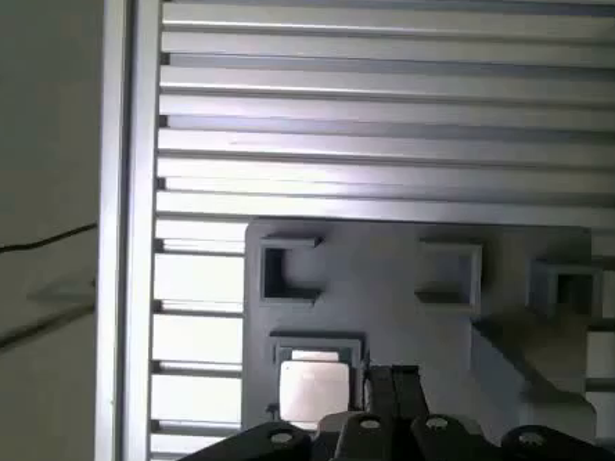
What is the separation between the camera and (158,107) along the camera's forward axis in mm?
357

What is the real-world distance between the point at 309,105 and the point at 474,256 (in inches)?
5.48

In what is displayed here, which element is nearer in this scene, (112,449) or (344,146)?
(344,146)

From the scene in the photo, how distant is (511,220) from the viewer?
33.7 centimetres

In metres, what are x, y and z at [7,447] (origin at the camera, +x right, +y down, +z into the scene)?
(-0.670, 0.488, 1.279)

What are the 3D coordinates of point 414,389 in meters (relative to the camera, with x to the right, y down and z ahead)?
(0.029, 0.043, 0.148)

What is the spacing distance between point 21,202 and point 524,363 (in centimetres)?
123.5

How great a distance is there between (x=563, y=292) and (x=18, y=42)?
4.182 feet

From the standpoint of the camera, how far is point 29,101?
4.030ft

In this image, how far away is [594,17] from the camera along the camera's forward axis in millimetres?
325

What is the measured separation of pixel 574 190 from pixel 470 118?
80 millimetres

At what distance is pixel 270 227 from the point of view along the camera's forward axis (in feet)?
1.139

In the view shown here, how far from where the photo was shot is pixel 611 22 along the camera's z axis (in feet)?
1.062

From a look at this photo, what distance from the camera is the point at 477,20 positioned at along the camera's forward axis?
33.3 centimetres

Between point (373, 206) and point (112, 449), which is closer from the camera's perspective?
point (373, 206)

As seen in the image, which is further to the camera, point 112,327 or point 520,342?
point 112,327

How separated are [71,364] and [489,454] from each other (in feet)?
4.254

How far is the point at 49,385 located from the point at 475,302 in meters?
1.205

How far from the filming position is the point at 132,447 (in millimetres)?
370

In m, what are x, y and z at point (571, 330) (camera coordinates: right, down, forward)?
(0.167, 0.063, 0.334)

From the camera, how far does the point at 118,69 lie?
1.162 feet
